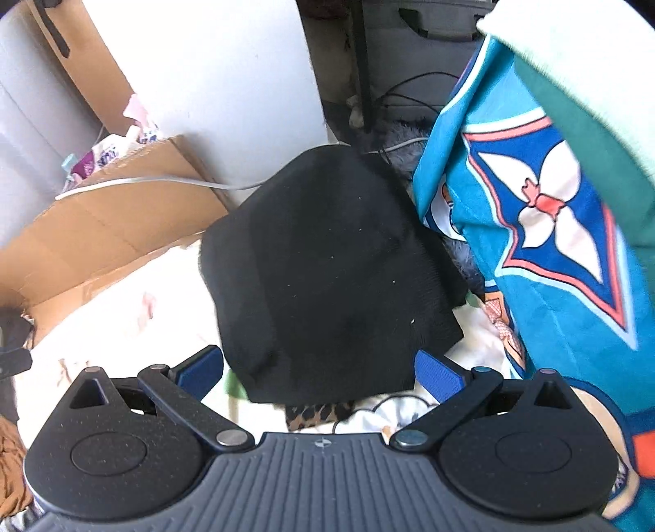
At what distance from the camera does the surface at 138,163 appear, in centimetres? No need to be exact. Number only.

37

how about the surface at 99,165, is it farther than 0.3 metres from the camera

Yes

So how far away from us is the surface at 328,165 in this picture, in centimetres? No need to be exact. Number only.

41

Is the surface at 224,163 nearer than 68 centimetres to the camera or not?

Yes

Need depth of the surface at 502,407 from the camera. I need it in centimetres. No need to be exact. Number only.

8

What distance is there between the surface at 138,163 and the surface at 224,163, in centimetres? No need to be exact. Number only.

14

